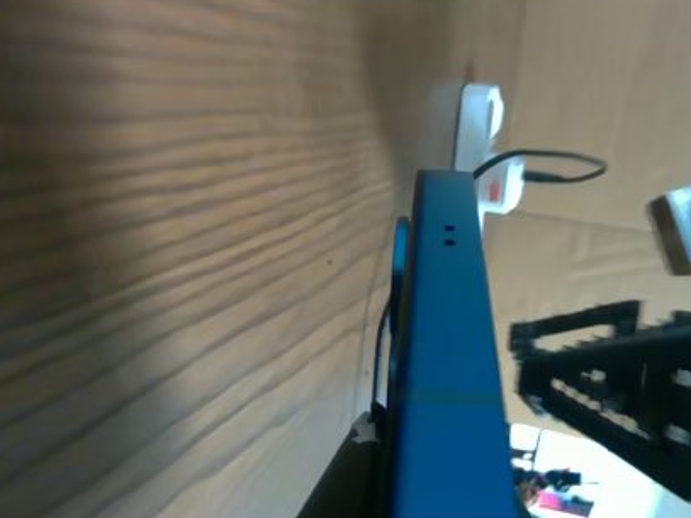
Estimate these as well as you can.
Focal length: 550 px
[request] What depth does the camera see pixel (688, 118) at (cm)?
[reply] 74.7 cm.
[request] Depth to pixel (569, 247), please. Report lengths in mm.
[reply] 877 mm.
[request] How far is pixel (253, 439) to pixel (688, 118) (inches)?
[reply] 31.7 in.
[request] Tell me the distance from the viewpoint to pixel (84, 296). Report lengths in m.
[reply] 0.129 m.
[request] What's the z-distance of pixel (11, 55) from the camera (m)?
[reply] 0.104 m.
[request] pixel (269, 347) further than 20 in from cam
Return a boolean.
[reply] False
